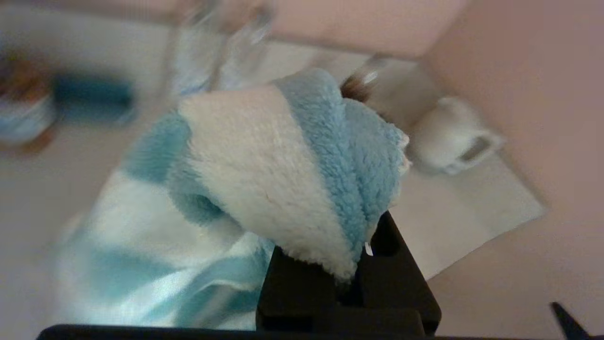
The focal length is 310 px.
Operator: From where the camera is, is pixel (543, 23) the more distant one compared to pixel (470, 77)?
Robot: no
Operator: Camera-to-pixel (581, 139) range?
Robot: 69.1 cm
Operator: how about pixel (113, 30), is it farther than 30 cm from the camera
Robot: yes
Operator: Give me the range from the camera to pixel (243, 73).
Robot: 59.4 cm
